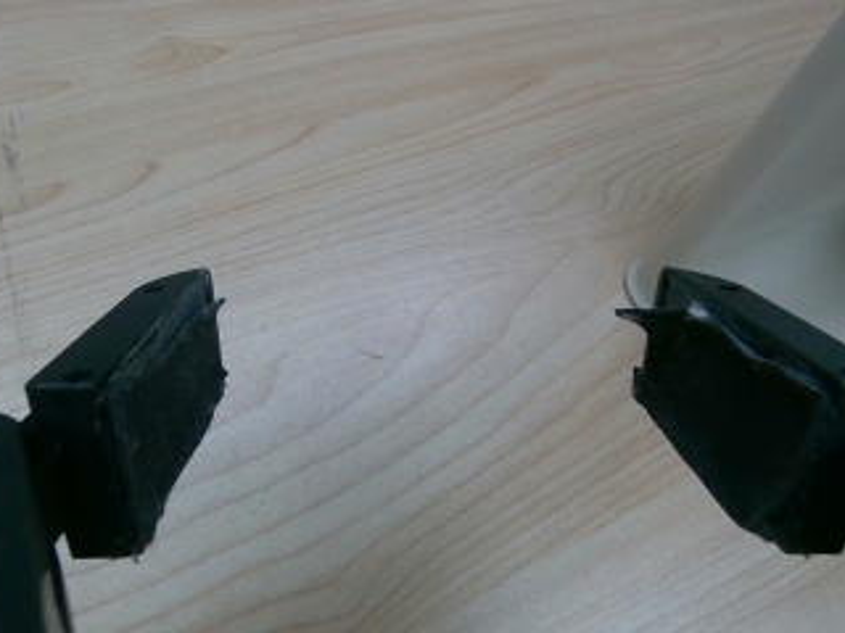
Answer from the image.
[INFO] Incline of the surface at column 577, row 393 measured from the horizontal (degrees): 0
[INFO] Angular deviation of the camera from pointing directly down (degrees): 33
